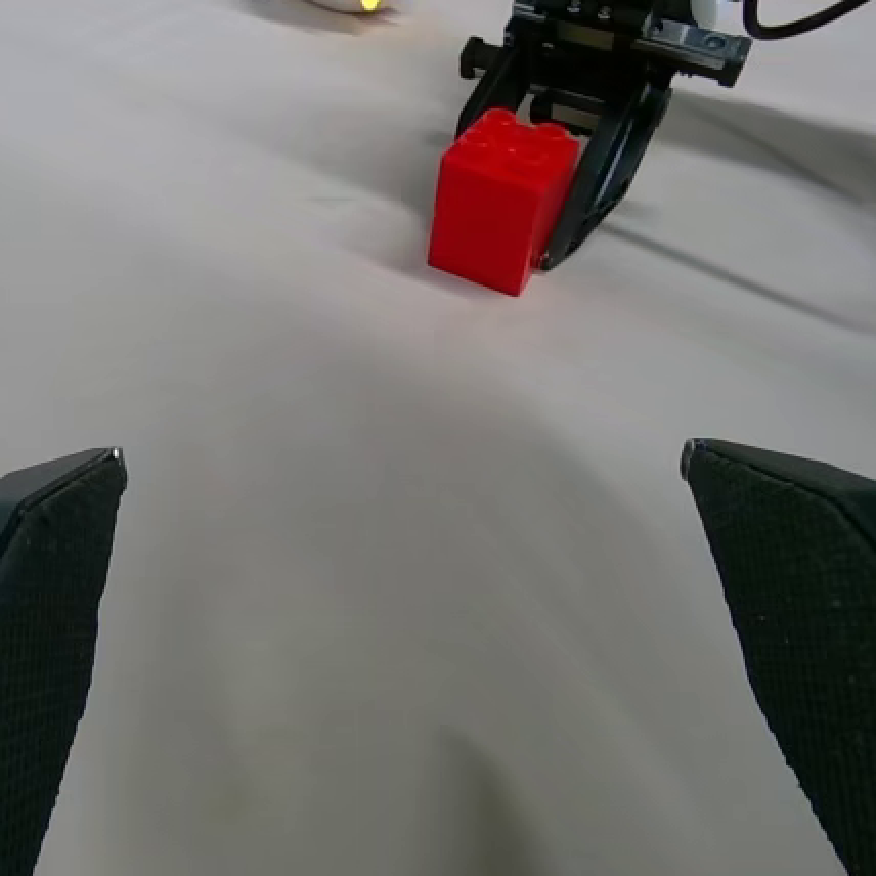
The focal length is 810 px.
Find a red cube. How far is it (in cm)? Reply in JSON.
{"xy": [506, 174], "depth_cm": 22.1}
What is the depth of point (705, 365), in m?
0.22
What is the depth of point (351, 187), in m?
0.29
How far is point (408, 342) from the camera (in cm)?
22.7
